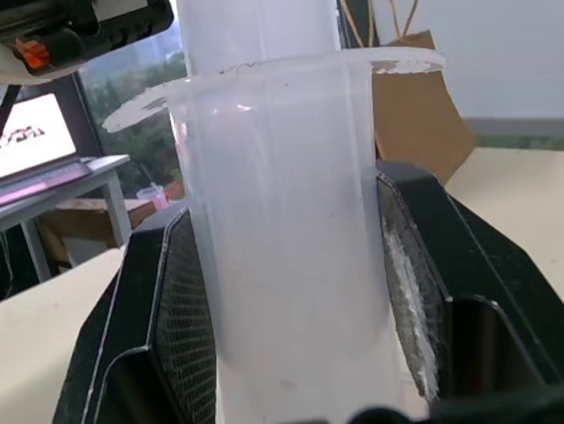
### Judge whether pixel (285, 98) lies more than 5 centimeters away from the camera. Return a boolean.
true

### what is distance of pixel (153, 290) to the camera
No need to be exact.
7 centimeters

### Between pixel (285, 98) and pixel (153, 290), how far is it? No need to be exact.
4 centimeters

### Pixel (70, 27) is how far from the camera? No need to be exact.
12 centimeters

